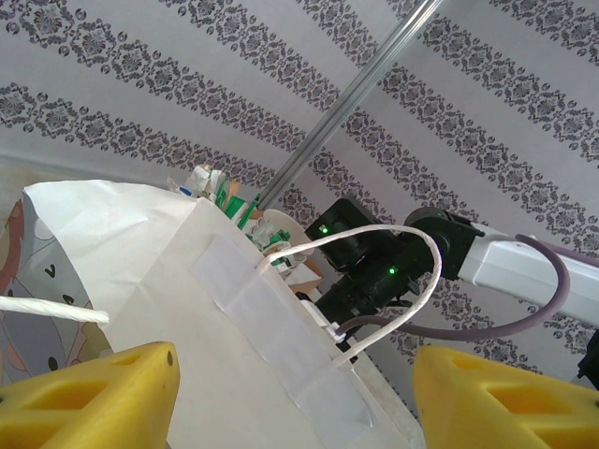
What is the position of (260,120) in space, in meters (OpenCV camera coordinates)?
(-0.074, -0.243, 0.834)

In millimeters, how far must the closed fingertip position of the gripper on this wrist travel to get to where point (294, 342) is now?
144

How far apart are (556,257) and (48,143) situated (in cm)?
70.5

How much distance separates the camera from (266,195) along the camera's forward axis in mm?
1050

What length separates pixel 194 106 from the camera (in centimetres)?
70.1

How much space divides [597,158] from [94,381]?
0.856 metres

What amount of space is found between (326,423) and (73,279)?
168 mm

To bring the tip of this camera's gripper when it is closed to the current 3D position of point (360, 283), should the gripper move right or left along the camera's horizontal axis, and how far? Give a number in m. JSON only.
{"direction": "right", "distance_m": 0.076}

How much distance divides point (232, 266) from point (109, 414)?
0.184 metres

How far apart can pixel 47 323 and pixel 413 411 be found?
0.847 m

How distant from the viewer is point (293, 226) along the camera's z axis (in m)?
0.540

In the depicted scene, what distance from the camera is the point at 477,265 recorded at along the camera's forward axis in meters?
0.370

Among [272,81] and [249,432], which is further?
[272,81]

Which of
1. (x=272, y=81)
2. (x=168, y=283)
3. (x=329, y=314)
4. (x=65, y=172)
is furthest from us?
(x=272, y=81)

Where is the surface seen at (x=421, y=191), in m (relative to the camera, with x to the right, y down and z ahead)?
(0.292, -0.083, 0.837)

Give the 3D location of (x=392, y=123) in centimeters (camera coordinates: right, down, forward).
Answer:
(23.9, -25.2, 88.3)

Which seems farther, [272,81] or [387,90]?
[387,90]

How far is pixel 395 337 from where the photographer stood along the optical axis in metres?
0.848

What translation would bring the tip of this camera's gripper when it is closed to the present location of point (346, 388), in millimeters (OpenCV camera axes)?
(31, 61, 122)

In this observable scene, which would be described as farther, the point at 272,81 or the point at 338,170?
the point at 338,170

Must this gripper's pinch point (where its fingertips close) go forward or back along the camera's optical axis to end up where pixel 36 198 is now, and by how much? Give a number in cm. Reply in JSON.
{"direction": "forward", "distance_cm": 6.2}

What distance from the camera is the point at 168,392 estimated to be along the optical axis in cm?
8.8

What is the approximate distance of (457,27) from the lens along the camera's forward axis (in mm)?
812

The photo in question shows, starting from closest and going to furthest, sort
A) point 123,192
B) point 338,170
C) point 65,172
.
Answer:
point 123,192 → point 65,172 → point 338,170

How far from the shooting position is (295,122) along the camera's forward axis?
2.977ft

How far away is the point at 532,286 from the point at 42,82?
66.7 centimetres

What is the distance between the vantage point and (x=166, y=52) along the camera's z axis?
23.31 inches
